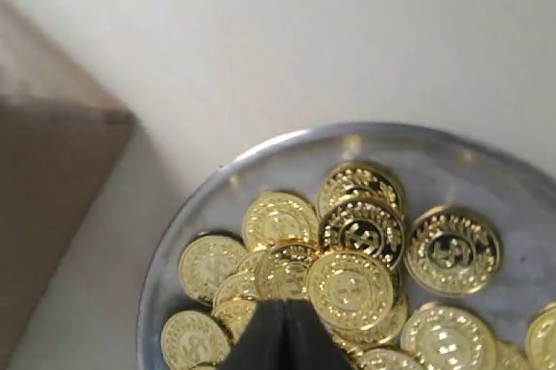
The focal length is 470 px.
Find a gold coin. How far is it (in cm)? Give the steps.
Position in the image: (453, 254)
Edges: (447, 296), (461, 208)
Apparent size = sqrt((461 - 447)^2 + (296 - 208)^2) = 89 px
Actual size ≈ 3.4 cm
Depth = focal length * actual size / apparent size = 470 * 3.4 / 89 = 18.0 cm
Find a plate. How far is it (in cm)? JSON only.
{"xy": [545, 225], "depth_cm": 16.6}
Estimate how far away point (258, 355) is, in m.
0.088
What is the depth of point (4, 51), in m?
0.183
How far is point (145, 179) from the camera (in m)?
0.222
